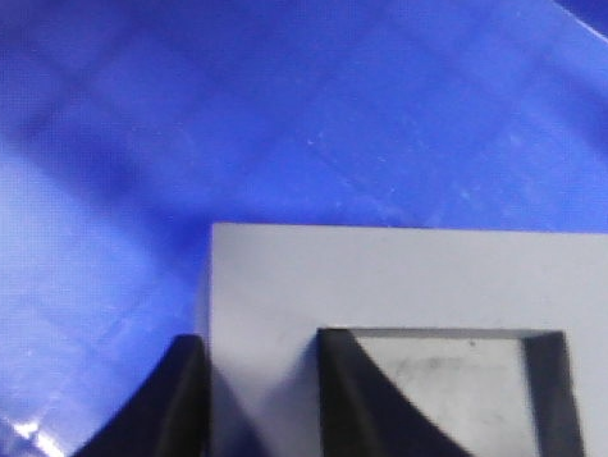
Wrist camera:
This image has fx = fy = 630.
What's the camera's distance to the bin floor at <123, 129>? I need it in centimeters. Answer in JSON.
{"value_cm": 21.6}
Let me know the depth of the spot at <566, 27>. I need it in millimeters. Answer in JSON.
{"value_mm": 272}
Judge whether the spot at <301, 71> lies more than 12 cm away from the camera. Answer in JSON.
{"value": true}
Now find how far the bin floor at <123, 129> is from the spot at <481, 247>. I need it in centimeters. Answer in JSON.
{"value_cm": 13.2}
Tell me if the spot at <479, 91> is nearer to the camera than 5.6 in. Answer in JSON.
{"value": false}
